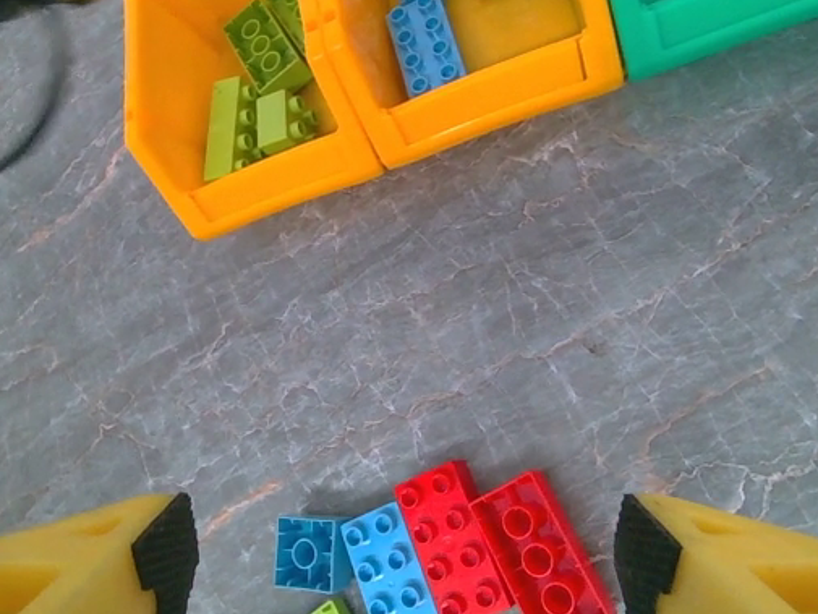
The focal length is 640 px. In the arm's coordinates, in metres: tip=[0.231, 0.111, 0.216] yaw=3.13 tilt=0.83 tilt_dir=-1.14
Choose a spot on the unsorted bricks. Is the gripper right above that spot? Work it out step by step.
Unsorted bricks: pixel (436, 566)
Spot straight below the gripper: (604, 482)
Offset right in the picture ≈ -0.071 m
Offset up in the picture ≈ -0.036 m
Picture right, in the arm's axes = (cos(yaw), sin(yaw)) = (cos(3.13), sin(3.13)) = (-1.000, 0.012)
Picture up, in the arm's axes = (-sin(yaw), cos(yaw)) = (-0.012, -1.000)
Move = offset right × picture right + offset up × picture up = -0.071 × (-1.000, 0.012) + (-0.036) × (-0.012, -1.000) = (0.071, 0.035) m
Goal = tip + move = (0.231, 0.111) + (0.071, 0.035) = (0.302, 0.146) m
Distance to move = √(0.071² + 0.035²) = 0.079 m
Lined up (within 0.02 m)? 0.079 ≥ 0.02, so no
